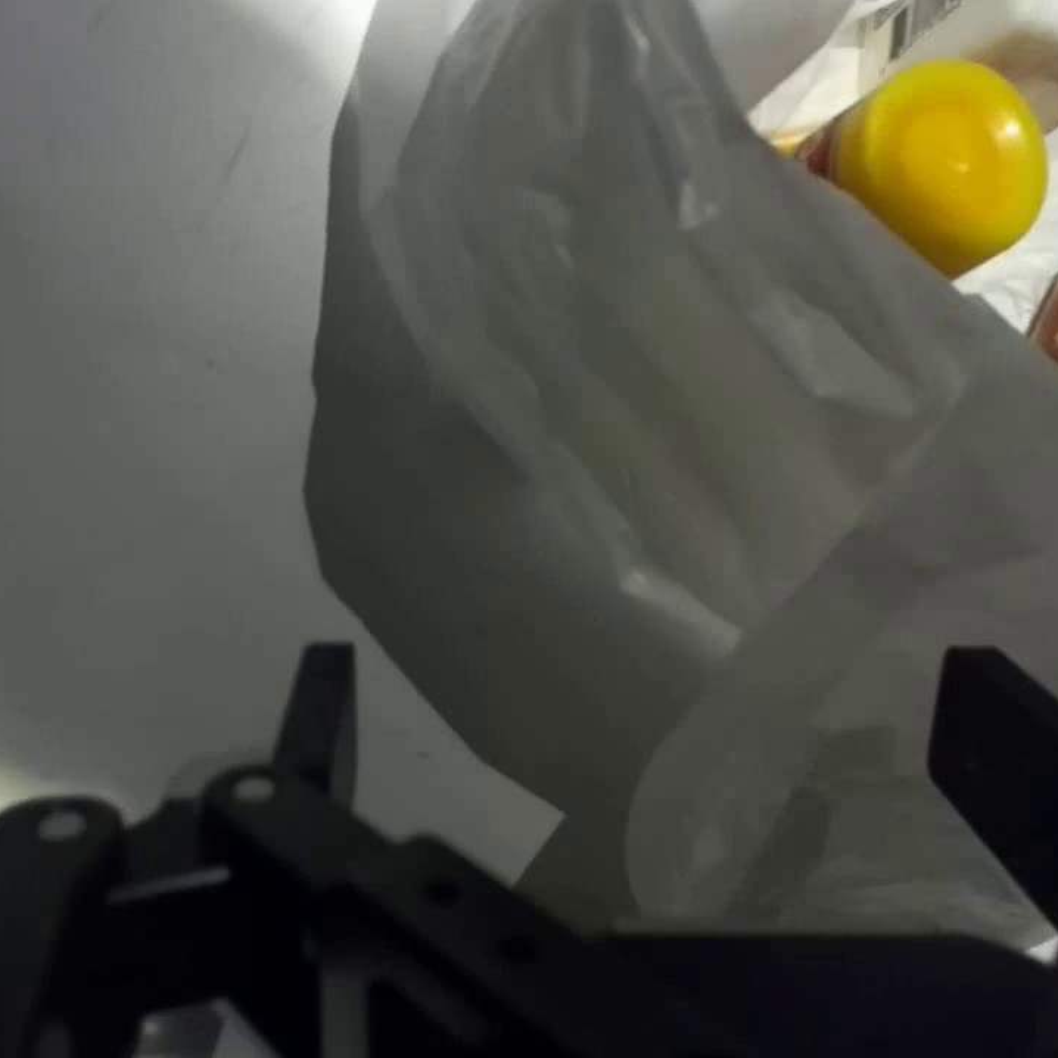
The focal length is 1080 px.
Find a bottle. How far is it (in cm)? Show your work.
Location: (929, 149)
Edges: (870, 96), (1033, 222)
Size in pixels = sqrt((1033 - 870)^2 + (222 - 96)^2) = 206 px
Actual size: about 3.5 cm
Distance from the camera = focal length * actual size / size in pixels = 1080 * 3.5 / 206 = 18.3 cm
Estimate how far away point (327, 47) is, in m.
0.22
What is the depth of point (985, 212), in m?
0.18
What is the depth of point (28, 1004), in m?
0.08
